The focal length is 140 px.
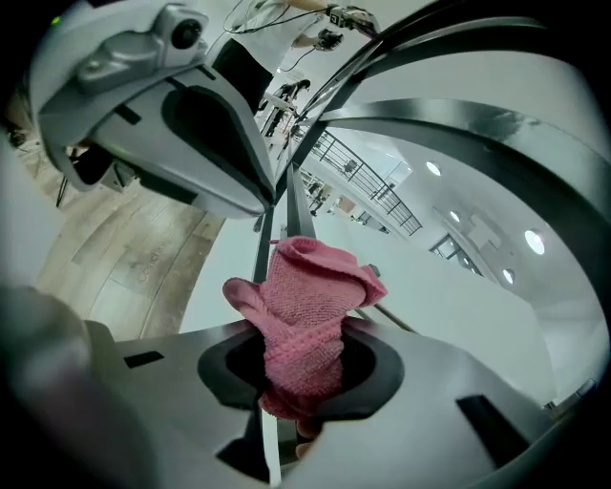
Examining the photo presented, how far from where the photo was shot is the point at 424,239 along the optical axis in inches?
250.88

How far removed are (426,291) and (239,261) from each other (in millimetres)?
1657

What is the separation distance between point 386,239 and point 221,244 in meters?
1.949

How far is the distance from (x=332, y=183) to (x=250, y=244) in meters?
5.014

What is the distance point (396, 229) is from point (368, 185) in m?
2.761

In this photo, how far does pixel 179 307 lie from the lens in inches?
14.79

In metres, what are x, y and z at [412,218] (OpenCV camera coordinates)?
(5.747, -1.197, 6.465)

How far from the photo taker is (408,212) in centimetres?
620.7

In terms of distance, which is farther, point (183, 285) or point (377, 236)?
point (377, 236)

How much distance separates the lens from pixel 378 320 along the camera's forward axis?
1432 millimetres

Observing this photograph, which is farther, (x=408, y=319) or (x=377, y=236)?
(x=377, y=236)

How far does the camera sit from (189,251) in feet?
1.725

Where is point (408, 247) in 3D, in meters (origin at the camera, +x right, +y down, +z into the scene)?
(1.264, 0.079, 1.516)

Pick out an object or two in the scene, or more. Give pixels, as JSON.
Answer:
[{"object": "pink cloth", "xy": [305, 306]}]

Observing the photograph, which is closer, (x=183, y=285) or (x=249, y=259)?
(x=183, y=285)

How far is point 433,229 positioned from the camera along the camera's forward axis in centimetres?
605.2

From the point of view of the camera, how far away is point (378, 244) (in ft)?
6.280

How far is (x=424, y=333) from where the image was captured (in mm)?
977
